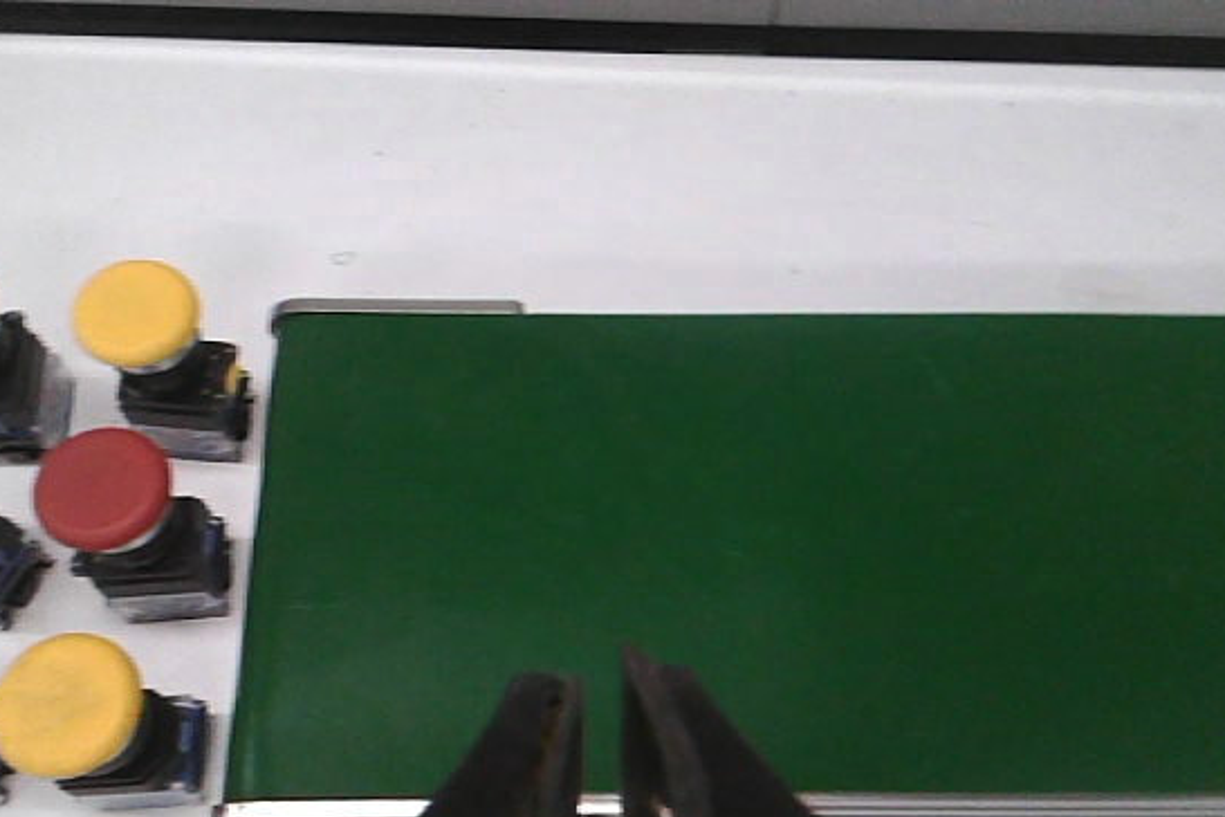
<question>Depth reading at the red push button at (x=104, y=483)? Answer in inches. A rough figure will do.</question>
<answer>around 12 inches</answer>
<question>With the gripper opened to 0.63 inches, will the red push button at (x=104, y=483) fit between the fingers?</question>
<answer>no</answer>
